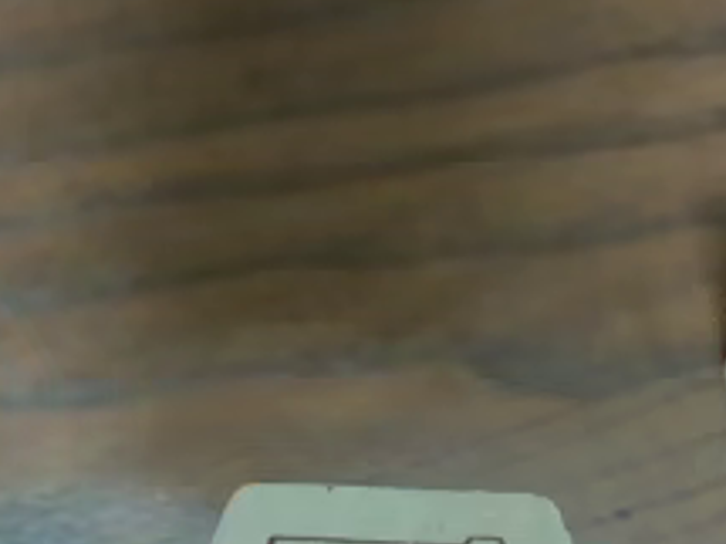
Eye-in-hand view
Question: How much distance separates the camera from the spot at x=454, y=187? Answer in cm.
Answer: I'd say 15.8 cm.

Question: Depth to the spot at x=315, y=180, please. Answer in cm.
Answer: About 15.8 cm.

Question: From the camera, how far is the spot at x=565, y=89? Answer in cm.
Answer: 15.9 cm from the camera.

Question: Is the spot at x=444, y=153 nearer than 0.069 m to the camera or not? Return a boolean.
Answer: false

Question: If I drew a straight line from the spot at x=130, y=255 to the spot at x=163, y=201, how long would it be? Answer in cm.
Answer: roughly 0.9 cm

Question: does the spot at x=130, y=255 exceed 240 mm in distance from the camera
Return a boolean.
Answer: false

